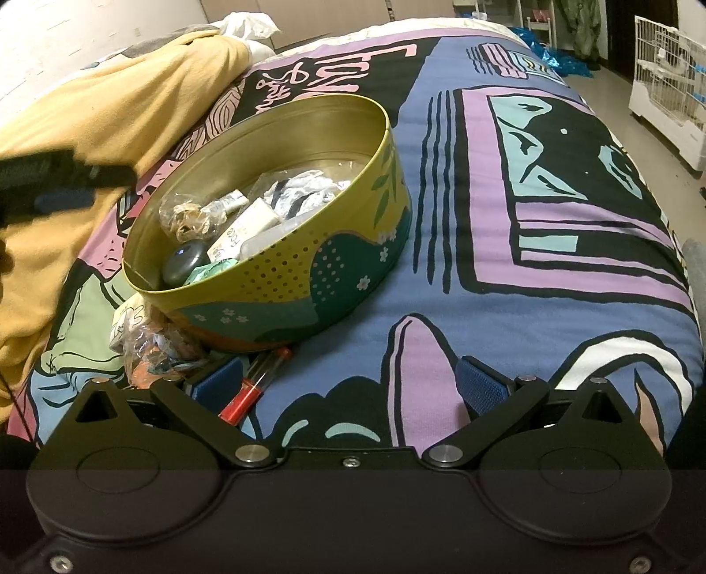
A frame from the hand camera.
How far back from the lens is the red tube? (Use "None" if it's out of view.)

about 221 millimeters

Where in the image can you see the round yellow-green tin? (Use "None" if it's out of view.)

<283, 274>

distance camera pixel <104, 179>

about 462 millimeters

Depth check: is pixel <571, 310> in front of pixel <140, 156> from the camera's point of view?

yes

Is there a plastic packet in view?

yes

